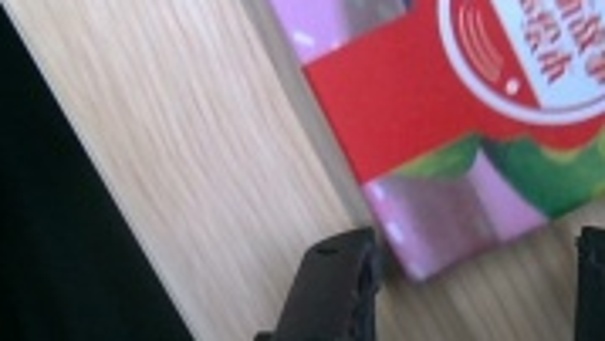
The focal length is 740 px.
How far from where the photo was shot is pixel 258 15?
0.110m

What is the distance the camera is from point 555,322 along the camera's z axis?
0.349 feet

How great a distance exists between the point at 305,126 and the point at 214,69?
0.016 metres

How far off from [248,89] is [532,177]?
0.141 feet

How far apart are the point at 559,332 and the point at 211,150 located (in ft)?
0.194

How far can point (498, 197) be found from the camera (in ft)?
0.331

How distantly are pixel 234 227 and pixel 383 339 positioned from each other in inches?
1.11

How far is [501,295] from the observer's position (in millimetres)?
107

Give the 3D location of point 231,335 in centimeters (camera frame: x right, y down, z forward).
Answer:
(-1.1, 2.5, 11.4)

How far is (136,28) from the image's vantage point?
0.113m

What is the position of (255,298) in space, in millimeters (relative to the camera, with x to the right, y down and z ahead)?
(-7, 20, 113)

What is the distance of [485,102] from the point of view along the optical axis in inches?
3.96

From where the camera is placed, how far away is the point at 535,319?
107 millimetres

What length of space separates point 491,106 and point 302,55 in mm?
27

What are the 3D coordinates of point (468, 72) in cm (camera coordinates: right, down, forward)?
(2.3, -1.3, 10.1)

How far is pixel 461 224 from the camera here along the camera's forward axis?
10.2 cm

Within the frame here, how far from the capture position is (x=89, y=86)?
114 millimetres

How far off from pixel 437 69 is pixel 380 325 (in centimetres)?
3.9
